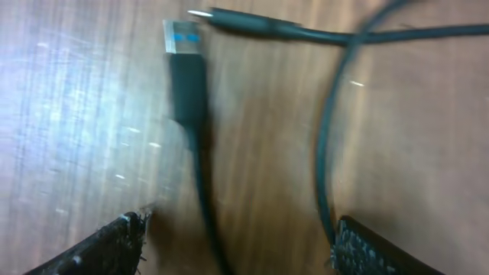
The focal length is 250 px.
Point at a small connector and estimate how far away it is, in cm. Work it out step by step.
Location: (182, 37)
Endpoints: (164, 37), (199, 37)
Size in the image = 199 - 164 = 35 px
Real size ≈ 1.5 cm
Depth = focal length * real size / size in the image = 250 * 1.5 / 35 = 10.7 cm
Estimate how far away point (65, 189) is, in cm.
10.5
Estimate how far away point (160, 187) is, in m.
0.10
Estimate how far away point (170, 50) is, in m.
0.10
